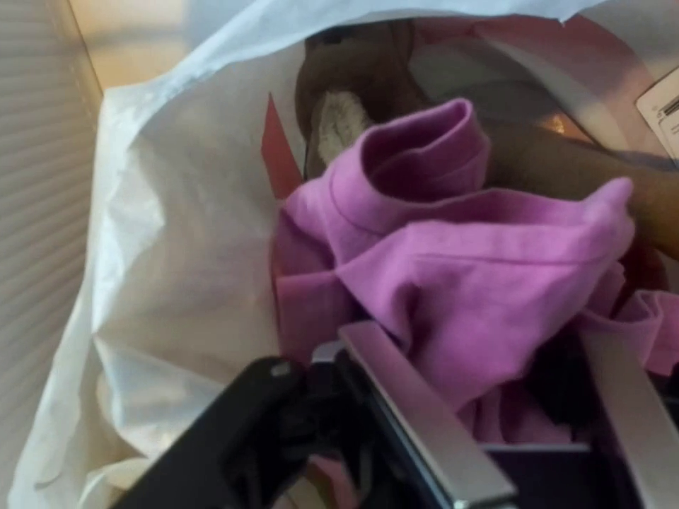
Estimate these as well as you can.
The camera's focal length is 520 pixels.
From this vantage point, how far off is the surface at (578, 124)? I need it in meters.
0.217 meters

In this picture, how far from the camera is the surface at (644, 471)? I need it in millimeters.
76 millimeters

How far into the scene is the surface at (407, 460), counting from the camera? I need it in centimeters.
8.5 centimeters

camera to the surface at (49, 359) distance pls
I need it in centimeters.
19.5 centimeters

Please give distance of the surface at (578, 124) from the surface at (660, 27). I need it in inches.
1.8 inches

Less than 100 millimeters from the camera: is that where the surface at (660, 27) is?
nope

